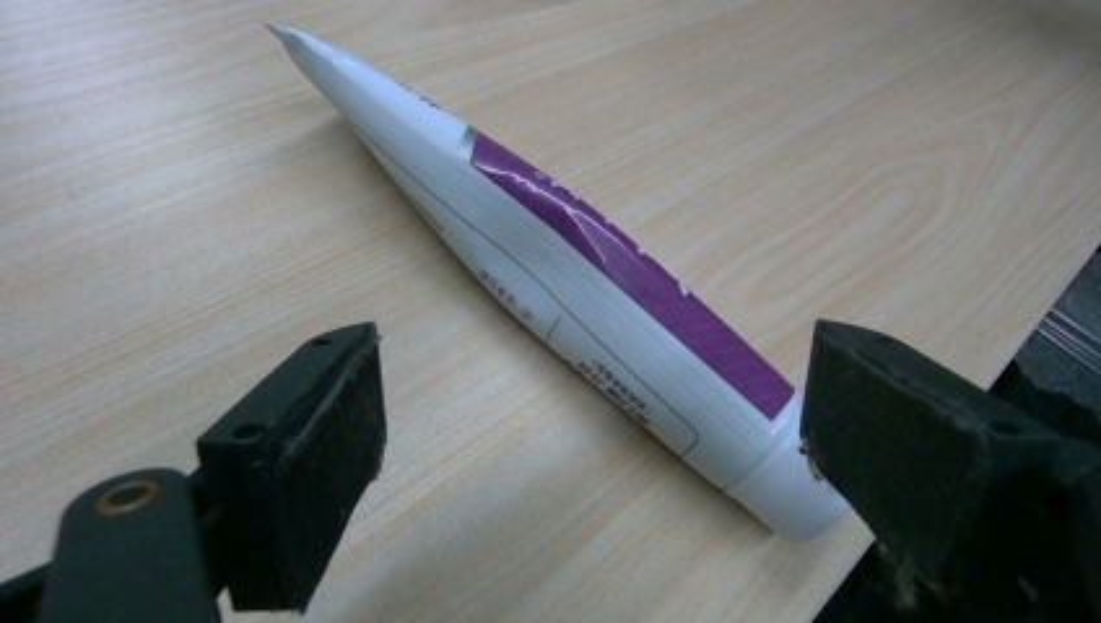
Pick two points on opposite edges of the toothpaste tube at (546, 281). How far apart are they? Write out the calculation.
Physical span ≈ 3.3 cm
Endpoints: (517, 315), (601, 220)
Span in the image = √((601 − 517)² + (315 − 220)²) = 127 px
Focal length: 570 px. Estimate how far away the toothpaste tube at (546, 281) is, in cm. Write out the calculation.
Distance from the camera = focal length × physical span / span in the image = 570 × 3.3 / 127 = 14.8 cm
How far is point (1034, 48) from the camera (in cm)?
31.9
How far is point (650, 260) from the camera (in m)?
0.138
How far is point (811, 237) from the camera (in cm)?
20.0
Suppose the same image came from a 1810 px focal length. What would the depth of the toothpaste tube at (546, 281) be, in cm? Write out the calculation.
Distance from the camera = focal length × physical span / span in the image = 1810 × 3.3 / 127 = 47.0 cm
